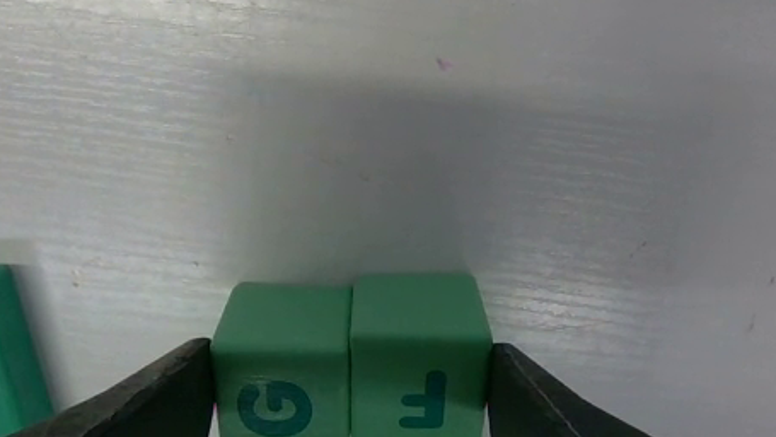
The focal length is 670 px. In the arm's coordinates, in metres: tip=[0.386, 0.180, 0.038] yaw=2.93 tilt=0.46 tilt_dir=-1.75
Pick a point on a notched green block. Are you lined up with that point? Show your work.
Notched green block: pixel (422, 340)
Going straight down, the gripper lands at: (348, 357)
Error right in the image ~ 0.016 m
Error up in the image ~ 0.008 m
Image right, in the arm's axes = (cos(yaw), sin(yaw)) = (cos(2.93), sin(2.93)) = (-0.978, 0.210)
Image up, in the arm's axes = (-sin(yaw), cos(yaw)) = (-0.210, -0.978)
Move = error right * image right + error up * image up = 0.016 * (-0.978, 0.210) + 0.008 * (-0.210, -0.978) = (-0.017, -0.004) m
Target = tip + move = (0.386, 0.180) + (-0.017, -0.004) = (0.369, 0.176) m
Length of the move = sqrt((-0.017)**2 + (-0.004)**2) = 0.017 m
Lined up (within 0.02 m)? 0.017 < 0.02, so yes
